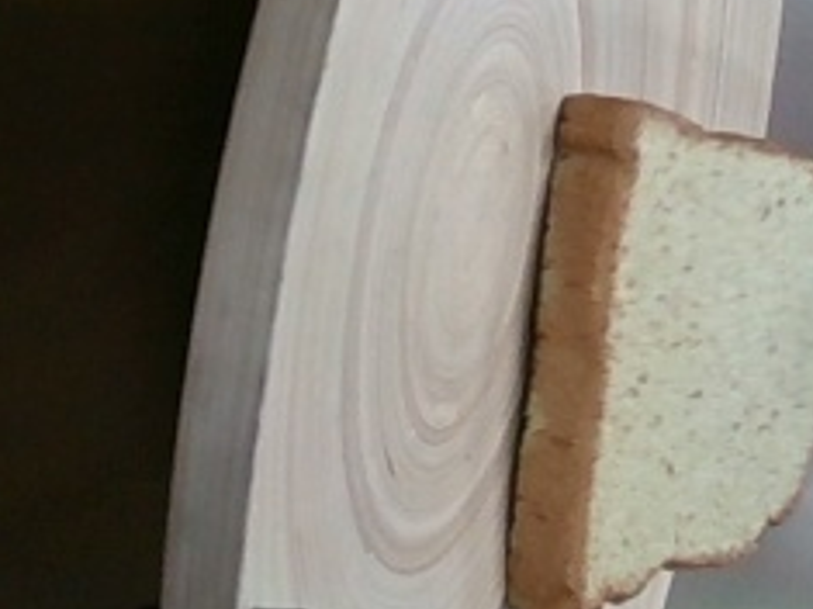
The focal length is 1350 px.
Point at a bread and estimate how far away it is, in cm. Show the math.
Location: (690, 243)
Endpoints: (658, 570), (709, 134)
Size in pixels = √((709 - 658)² + (570 - 134)²) = 439 px
Actual size ≈ 10.0 cm
Distance = focal length × actual size / size in pixels = 1350 × 10.0 / 439 = 30.8 cm
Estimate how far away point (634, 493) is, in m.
0.292
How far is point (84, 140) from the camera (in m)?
0.183
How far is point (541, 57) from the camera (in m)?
0.265
